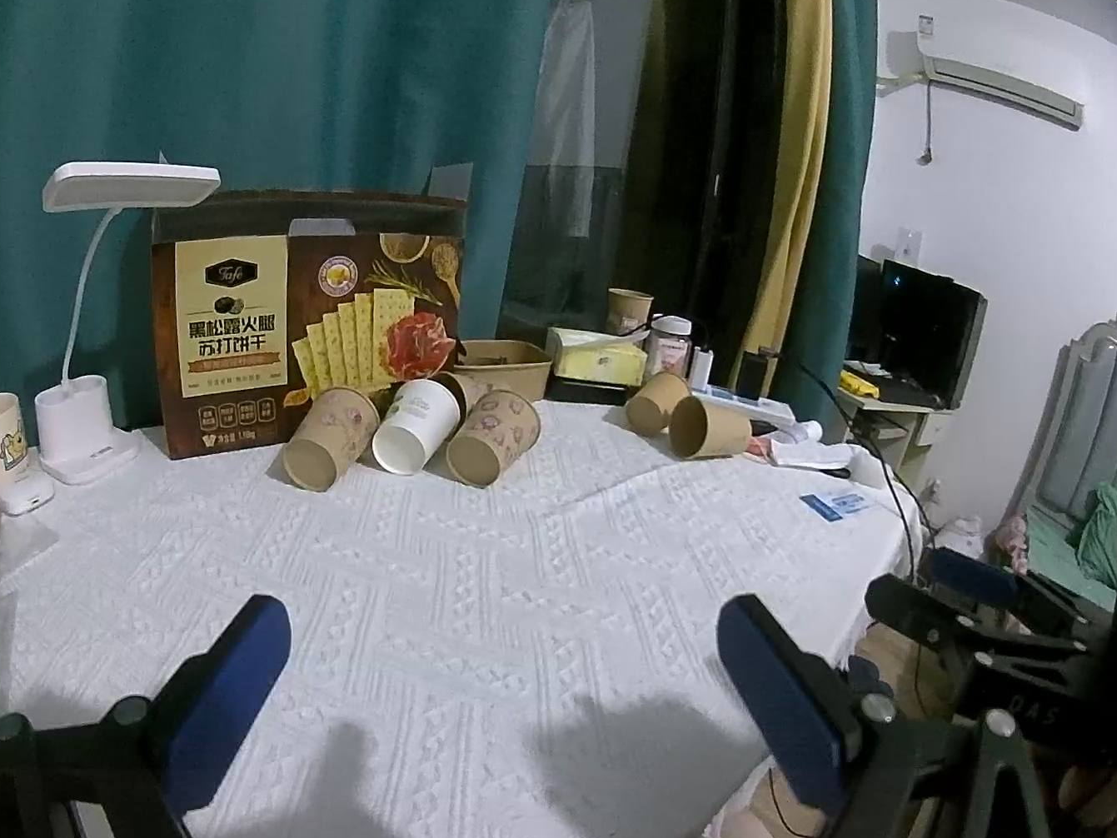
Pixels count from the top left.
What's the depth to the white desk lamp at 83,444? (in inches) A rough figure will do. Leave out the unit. 15
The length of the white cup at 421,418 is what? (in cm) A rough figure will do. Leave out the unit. 10
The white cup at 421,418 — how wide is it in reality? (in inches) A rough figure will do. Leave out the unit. 2
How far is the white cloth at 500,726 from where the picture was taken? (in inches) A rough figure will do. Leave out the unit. 10
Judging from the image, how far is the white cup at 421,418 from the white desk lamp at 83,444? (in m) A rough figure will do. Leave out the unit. 0.36
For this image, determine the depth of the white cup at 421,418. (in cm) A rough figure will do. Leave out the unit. 47
